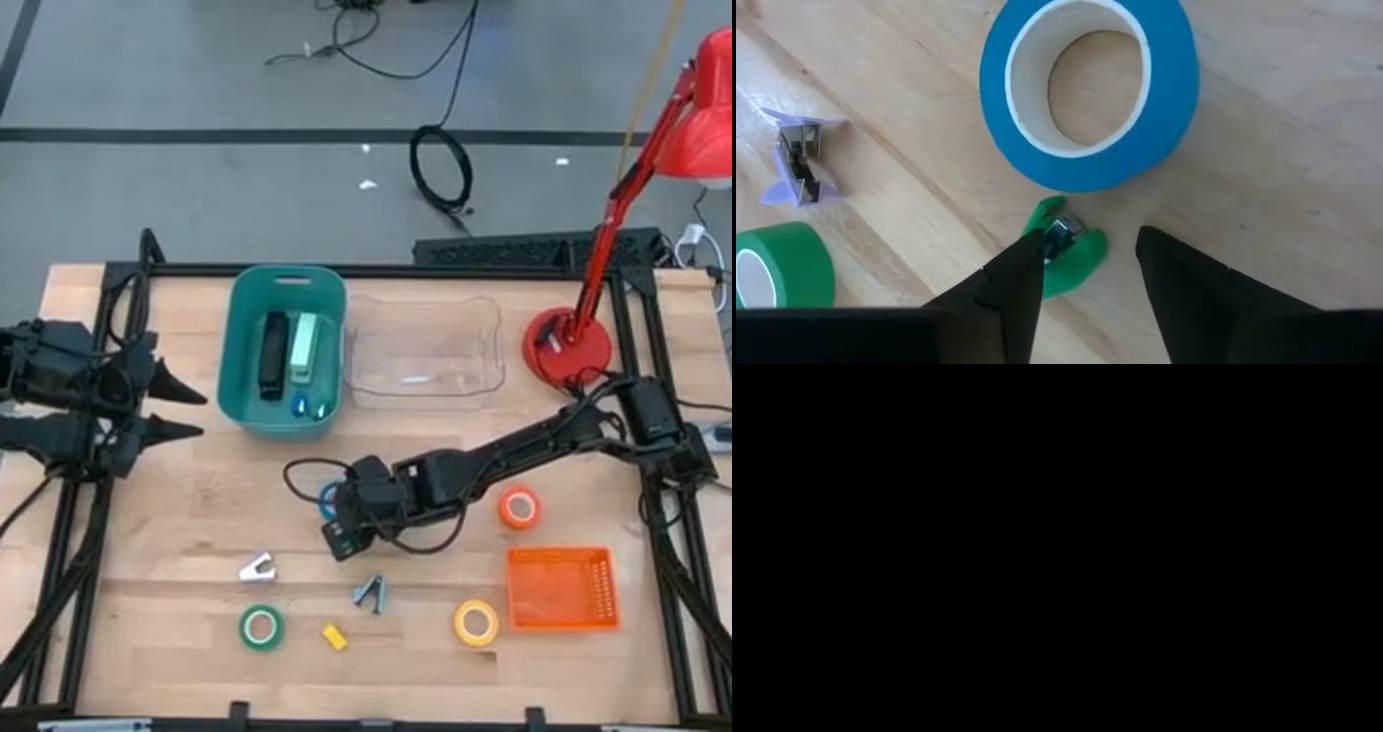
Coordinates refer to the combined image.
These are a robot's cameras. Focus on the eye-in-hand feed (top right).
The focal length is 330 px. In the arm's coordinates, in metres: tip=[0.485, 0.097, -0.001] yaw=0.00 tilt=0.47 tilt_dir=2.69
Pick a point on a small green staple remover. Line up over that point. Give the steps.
Small green staple remover: pixel (1065, 253)
Spot straight below the gripper: (1092, 240)
Gap right in the picture ≈ -0.008 m
Gap up in the picture ≈ -0.004 m
Picture right, in the arm's axes = (cos(yaw), sin(yaw)) = (cos(0.00), sin(0.00)) = (1.000, 0.000)
Picture up, in the arm's axes = (-sin(yaw), cos(yaw)) = (0.000, 1.000)
Move = gap right · picture right + gap up · picture up = -0.008 · (1.000, 0.000) + (-0.004) · (0.000, 1.000) = (-0.008, -0.004) m
Target = tip + move = (0.485, 0.097) + (-0.008, -0.004) = (0.477, 0.093) m
Length of the move = √((-0.008)² + (-0.004)²) = 0.009 m
Lined up to begin with (within 0.02 m)? 0.009 < 0.02, so yes
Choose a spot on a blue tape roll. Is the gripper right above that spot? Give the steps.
Blue tape roll: pixel (1090, 91)
Spot straight below the gripper: (1092, 240)
Gap right in the picture ≈ -0.002 m
Gap up in the picture ≈ 0.048 m
Picture right, in the arm's axes = (cos(yaw), sin(yaw)) = (cos(0.00), sin(0.00)) = (1.000, 0.000)
Picture up, in the arm's axes = (-sin(yaw), cos(yaw)) = (0.000, 1.000)
Move = gap right · picture right + gap up · picture up = -0.002 · (1.000, 0.000) + 0.048 · (0.000, 1.000) = (-0.002, 0.048) m
Target = tip + move = (0.485, 0.097) + (-0.002, 0.048) = (0.483, 0.145) m
Length of the move = √((-0.002)² + 0.048²) = 0.048 m
Lined up (within 0.02 m)? 0.048 ≥ 0.02, so no
